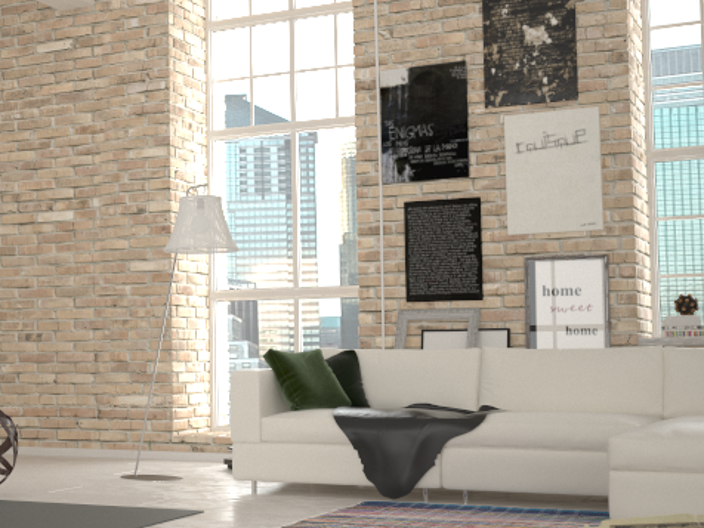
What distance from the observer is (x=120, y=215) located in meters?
9.90

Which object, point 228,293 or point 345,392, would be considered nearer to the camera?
point 345,392

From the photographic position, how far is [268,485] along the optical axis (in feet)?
25.2

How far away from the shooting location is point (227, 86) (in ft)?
34.2

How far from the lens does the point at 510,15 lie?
29.6 feet

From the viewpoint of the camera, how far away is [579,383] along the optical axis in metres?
7.38

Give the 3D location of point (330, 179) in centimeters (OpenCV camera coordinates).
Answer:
(-17, -64, 1011)

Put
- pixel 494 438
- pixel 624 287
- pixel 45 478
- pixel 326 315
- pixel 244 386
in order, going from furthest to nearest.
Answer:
pixel 326 315 > pixel 624 287 > pixel 45 478 > pixel 244 386 > pixel 494 438

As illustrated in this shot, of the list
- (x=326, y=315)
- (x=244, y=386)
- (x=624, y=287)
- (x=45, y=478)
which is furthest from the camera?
(x=326, y=315)

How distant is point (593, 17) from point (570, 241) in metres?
1.44

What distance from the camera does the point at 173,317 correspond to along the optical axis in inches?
384

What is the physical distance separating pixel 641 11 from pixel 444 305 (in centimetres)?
239

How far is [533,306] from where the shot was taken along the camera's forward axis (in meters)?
8.86

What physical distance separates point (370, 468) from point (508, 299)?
2340mm

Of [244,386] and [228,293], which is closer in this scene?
[244,386]

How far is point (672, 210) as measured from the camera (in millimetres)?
9321

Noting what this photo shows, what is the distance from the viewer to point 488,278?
8.97m

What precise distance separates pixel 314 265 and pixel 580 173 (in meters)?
2.23

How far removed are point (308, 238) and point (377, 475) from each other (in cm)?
351

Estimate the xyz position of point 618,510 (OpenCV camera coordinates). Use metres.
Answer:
(1.03, 0.97, 5.49)

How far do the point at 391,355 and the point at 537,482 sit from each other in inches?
56.2

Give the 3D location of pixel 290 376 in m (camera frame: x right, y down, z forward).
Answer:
(-0.34, 0.62, 7.33)
